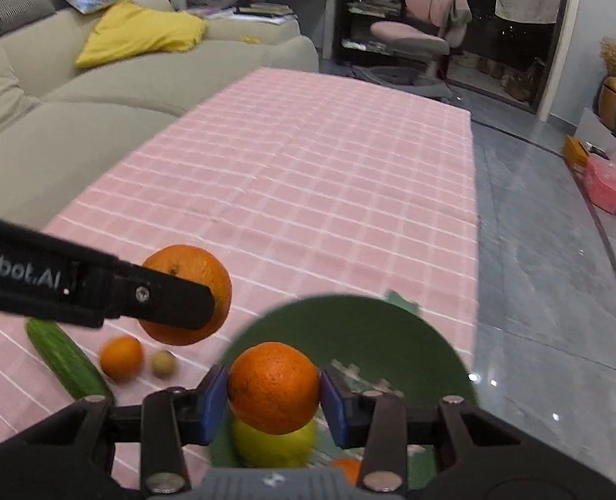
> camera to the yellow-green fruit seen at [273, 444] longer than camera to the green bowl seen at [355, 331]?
No
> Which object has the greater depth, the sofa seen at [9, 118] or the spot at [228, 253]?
It's the sofa seen at [9, 118].
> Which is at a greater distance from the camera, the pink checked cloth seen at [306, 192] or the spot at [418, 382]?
I'd go with the pink checked cloth seen at [306, 192].
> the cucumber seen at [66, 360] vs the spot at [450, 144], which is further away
Looks like the spot at [450, 144].
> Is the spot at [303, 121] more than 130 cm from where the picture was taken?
No
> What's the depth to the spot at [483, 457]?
It's about 5.8 cm away.
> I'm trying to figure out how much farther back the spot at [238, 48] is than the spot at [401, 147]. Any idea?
Roughly 50.2 cm farther from the camera.
